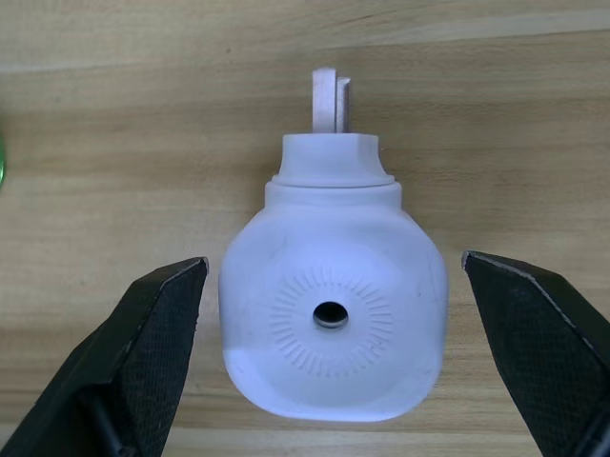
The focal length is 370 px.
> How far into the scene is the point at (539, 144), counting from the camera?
0.112 m.
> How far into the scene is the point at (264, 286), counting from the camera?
0.084 m.
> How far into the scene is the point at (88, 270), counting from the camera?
0.130 m.
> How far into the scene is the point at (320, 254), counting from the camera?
0.082 m.
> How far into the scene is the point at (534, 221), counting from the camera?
0.116 m.
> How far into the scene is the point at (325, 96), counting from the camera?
0.091 m.
